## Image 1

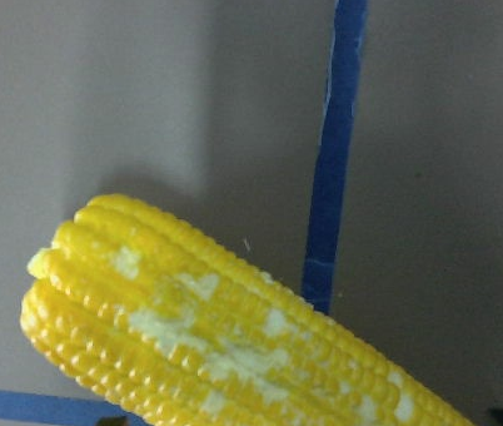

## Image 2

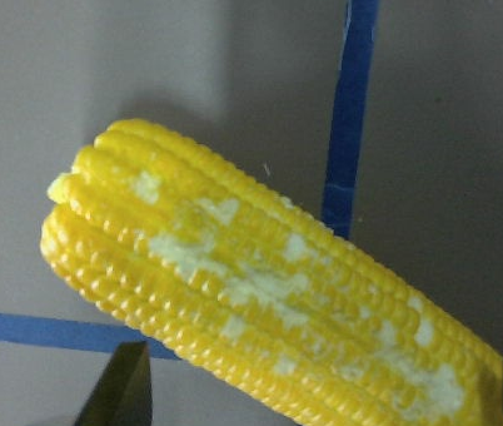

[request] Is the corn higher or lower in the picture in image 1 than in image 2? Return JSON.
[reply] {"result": "lower"}
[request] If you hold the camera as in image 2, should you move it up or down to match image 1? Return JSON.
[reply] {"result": "up"}
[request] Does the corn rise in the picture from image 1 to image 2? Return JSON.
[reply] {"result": "yes"}
